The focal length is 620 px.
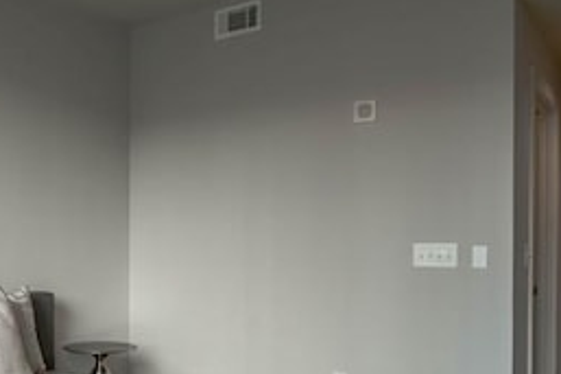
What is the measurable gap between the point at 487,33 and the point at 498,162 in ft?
2.13

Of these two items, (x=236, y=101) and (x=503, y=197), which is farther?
(x=236, y=101)

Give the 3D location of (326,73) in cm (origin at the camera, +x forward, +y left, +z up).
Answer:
(388, -23, 65)

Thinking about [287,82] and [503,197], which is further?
[287,82]

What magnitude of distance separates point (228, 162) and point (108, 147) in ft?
2.97

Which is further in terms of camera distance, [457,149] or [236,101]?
[236,101]

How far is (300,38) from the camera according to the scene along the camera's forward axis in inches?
157

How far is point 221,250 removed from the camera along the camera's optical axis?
4.10 meters

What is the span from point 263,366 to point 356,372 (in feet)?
2.00

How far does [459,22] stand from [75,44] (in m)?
2.34

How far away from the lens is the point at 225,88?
4.20 metres

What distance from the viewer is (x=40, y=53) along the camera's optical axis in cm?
384

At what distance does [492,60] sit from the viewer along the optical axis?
11.4 feet

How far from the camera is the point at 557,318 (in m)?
5.01

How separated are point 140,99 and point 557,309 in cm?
343

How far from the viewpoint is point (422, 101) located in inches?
142

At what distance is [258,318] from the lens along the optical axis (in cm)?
394

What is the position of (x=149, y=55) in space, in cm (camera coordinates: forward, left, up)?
(455, 98, 95)

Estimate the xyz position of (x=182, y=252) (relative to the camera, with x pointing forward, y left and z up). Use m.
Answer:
(4.24, 0.70, -0.46)

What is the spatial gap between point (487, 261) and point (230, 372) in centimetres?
169

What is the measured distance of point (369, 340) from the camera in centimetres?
360
